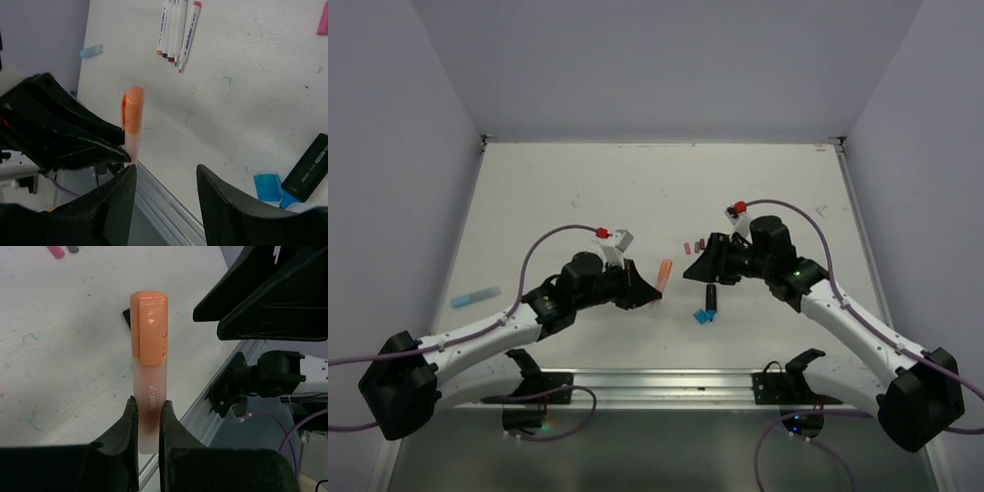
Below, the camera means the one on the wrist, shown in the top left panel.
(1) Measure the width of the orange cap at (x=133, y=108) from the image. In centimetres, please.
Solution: ~1.8 cm
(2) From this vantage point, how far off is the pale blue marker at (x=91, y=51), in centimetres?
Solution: ~57.2 cm
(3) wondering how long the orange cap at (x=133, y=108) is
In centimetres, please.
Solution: ~4.2 cm
